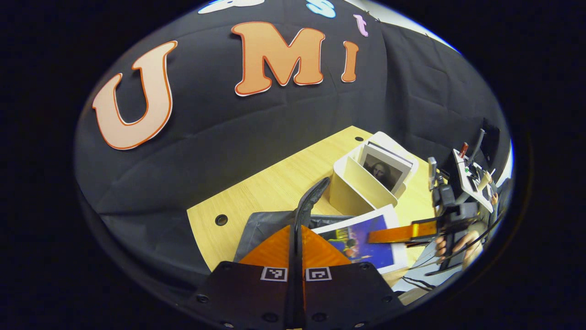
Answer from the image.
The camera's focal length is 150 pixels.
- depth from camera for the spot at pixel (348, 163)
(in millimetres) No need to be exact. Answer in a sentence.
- Measured from the camera, the spot at pixel (348, 163) is 473 millimetres away.
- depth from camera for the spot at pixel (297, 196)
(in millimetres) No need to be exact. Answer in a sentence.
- Measured from the camera, the spot at pixel (297, 196) is 563 millimetres away.
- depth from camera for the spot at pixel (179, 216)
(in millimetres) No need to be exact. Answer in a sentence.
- Measured from the camera, the spot at pixel (179, 216) is 487 millimetres away.
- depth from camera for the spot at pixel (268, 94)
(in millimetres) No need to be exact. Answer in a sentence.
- Measured from the camera, the spot at pixel (268, 94) is 435 millimetres away.
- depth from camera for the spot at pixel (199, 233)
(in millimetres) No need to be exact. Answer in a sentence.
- Measured from the camera, the spot at pixel (199, 233) is 441 millimetres away.
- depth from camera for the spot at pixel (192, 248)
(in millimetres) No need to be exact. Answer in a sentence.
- Measured from the camera, the spot at pixel (192, 248) is 413 millimetres away.
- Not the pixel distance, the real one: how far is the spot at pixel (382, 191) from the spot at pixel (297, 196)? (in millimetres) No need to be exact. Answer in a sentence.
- In the real scene, the spot at pixel (382, 191) and the spot at pixel (297, 196) are separated by 315 millimetres, point to point.
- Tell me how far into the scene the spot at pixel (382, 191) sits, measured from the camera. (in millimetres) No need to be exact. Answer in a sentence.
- Measured from the camera, the spot at pixel (382, 191) is 401 millimetres away.
